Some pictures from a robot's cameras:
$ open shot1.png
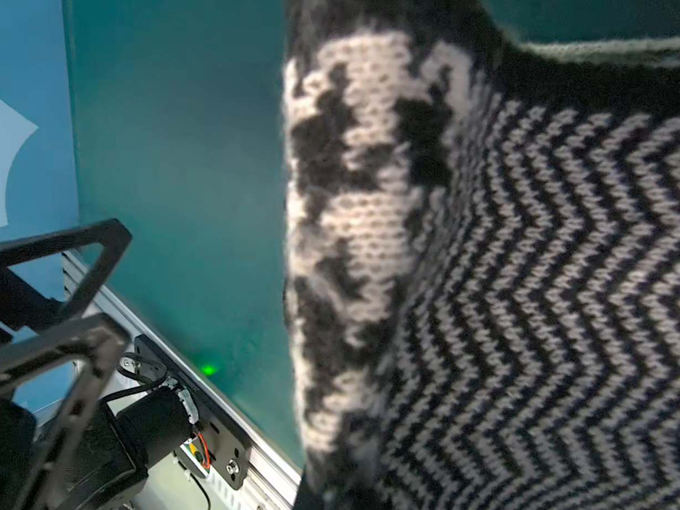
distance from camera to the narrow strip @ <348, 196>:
2.6 inches
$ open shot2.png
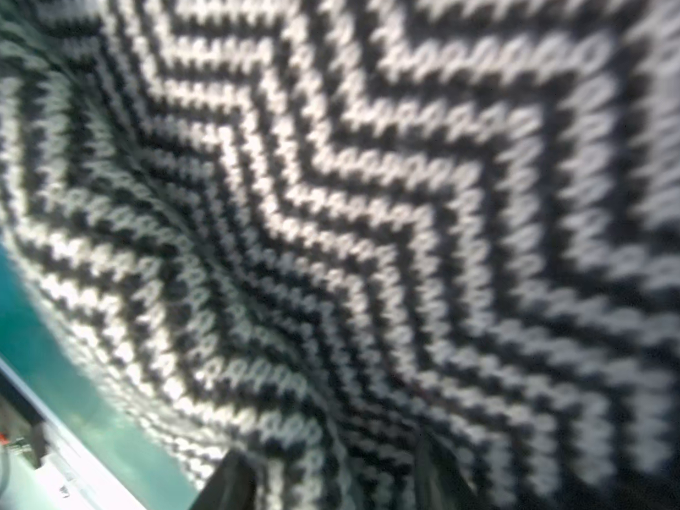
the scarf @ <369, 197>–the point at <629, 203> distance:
1.8 inches
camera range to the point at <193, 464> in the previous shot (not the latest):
17.6 inches
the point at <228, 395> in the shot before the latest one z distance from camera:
14.6 inches
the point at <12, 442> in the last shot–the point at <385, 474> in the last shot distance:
14.3 inches
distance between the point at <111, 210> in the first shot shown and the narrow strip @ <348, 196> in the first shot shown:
18.0 inches
